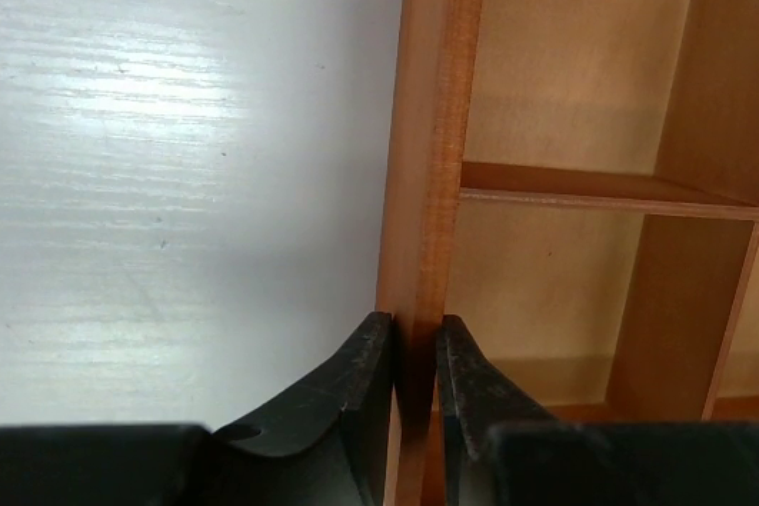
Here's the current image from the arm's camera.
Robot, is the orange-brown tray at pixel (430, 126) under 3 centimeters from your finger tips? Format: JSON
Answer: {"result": false}
